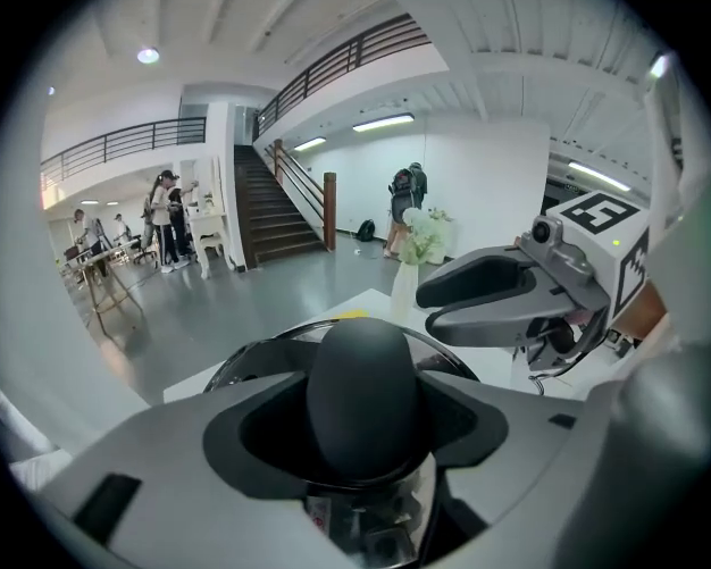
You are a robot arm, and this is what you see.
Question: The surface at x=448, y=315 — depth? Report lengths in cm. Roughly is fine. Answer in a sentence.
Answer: Looking through the camera, the surface at x=448, y=315 is about 11 cm away.

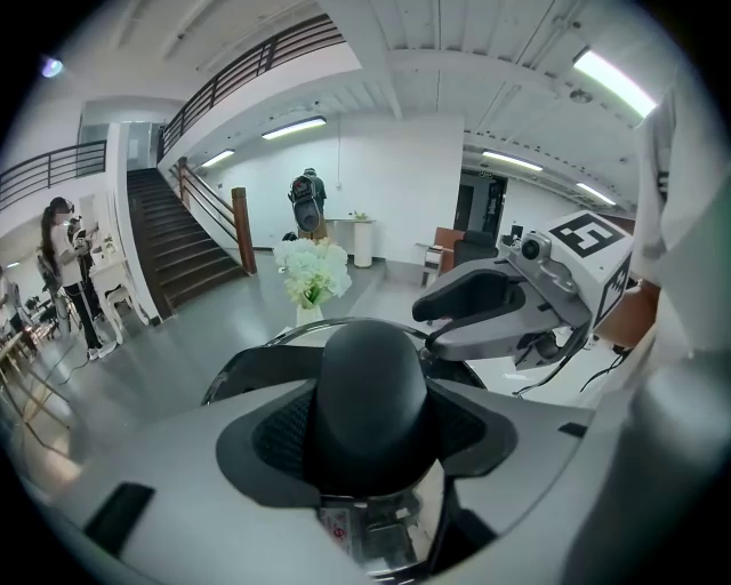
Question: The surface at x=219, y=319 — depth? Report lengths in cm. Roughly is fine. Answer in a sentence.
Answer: Looking through the camera, the surface at x=219, y=319 is about 143 cm away.

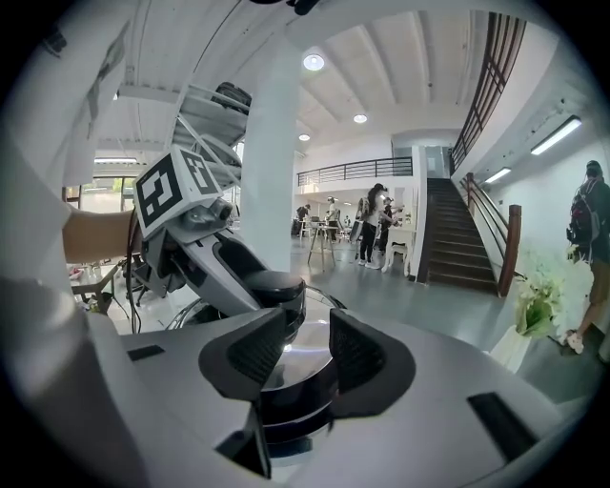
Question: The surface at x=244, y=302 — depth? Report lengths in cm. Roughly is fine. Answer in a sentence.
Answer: Looking through the camera, the surface at x=244, y=302 is about 12 cm away.

